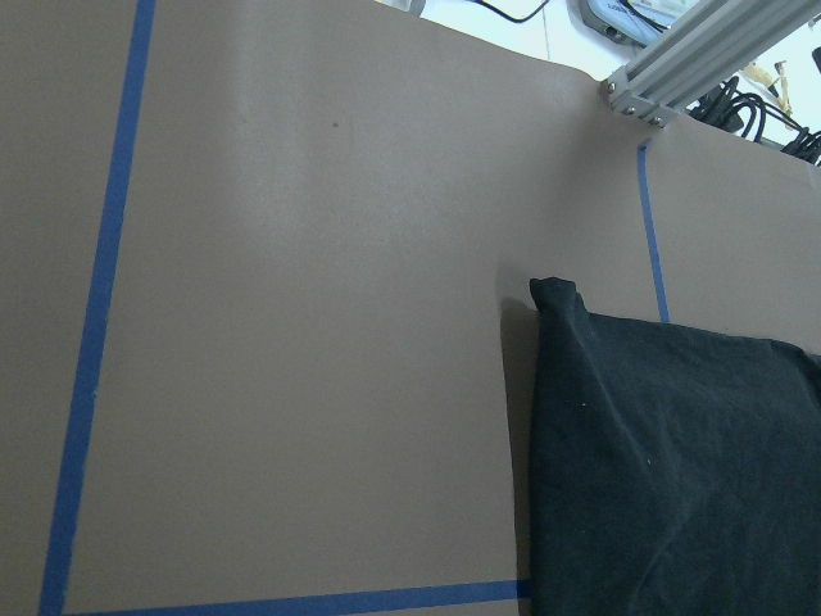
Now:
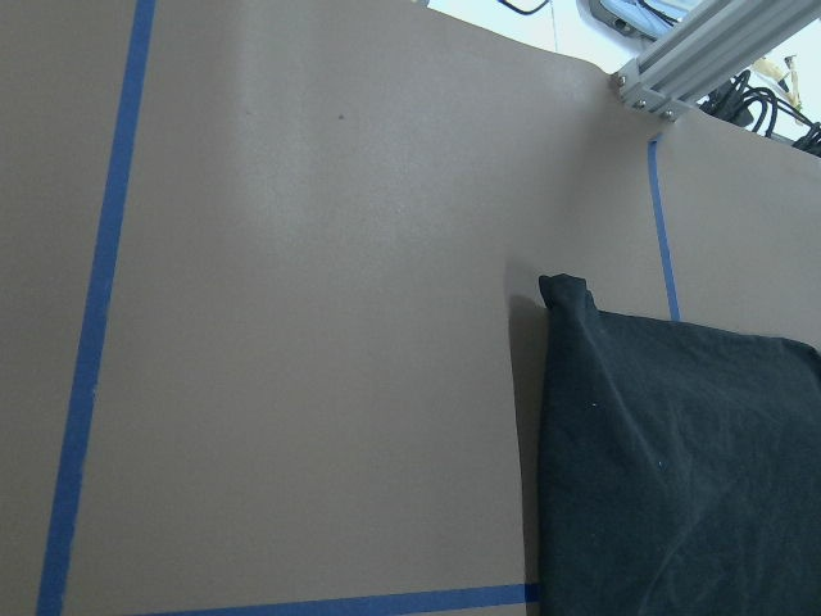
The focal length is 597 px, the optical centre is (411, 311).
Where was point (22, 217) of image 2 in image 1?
[25, 223]
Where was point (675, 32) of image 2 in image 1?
[664, 39]
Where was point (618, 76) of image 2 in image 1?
[608, 83]
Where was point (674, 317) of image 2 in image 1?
[663, 319]
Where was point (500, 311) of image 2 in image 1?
[492, 313]
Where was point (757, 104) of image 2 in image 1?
[746, 109]
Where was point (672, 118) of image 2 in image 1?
[661, 124]
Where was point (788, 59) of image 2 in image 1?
[778, 65]
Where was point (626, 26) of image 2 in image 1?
[617, 33]
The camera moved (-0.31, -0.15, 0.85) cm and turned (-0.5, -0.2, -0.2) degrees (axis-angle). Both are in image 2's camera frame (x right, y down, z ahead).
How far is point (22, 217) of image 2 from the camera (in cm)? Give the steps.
Same point in image 1: (25, 223)
Lens distortion: small
With the camera's turn undone = (25, 223) rotated by (0.5, 0.2, 0.2) degrees = (28, 217)
Shift in x = 28 - 22 = 6 px, too small to triangulate
Depth ≈ 28.3 cm
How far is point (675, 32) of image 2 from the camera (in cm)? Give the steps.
Same point in image 1: (664, 39)
Lens distortion: small
With the camera's turn undone = (664, 39) rotated by (0.5, 0.2, 0.2) degrees = (668, 33)
Shift in x = 668 - 675 = -7 px, too small to triangulate
Depth ≈ 45.9 cm
